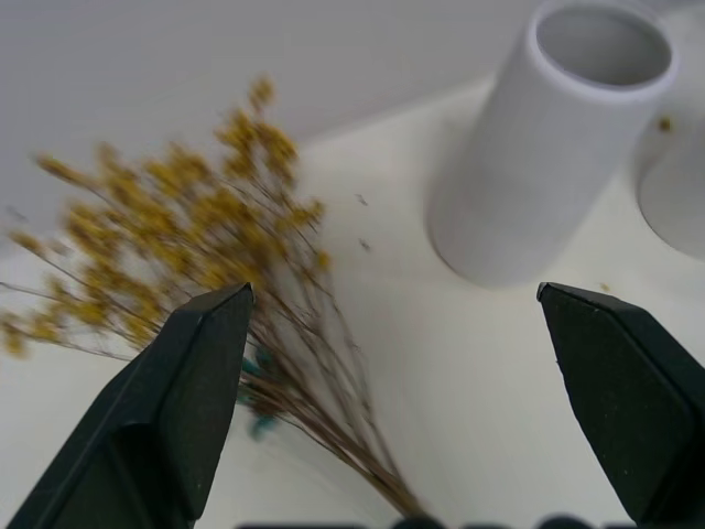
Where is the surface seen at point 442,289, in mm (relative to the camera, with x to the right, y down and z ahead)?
(58, 15, 281)

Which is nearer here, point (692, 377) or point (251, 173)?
point (692, 377)

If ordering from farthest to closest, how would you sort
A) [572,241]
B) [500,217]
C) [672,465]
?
[572,241] > [500,217] > [672,465]

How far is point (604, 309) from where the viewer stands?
7.9 centimetres

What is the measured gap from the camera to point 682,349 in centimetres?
6.9

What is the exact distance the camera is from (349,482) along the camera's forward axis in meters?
0.228

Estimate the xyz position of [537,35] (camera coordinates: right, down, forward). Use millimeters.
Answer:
(77, -97, 180)

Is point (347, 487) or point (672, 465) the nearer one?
point (672, 465)

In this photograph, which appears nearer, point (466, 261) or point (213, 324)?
point (213, 324)

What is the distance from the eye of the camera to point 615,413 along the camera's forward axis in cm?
7.6

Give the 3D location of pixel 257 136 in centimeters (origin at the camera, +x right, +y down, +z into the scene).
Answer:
(-5.2, -7.2, 23.8)

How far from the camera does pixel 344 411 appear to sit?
0.798ft

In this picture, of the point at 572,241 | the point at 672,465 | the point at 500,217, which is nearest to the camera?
the point at 672,465

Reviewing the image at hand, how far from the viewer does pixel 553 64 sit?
0.170 meters

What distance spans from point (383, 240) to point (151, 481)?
0.795ft

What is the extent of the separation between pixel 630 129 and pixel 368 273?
6.31 inches

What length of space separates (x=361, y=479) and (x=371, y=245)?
143 mm

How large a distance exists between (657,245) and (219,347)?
0.316 m

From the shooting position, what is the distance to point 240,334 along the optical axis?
96 millimetres

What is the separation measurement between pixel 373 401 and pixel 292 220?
0.406 ft

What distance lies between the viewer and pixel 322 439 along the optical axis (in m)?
0.237

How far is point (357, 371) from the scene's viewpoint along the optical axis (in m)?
0.253

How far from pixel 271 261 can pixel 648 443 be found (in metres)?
0.231
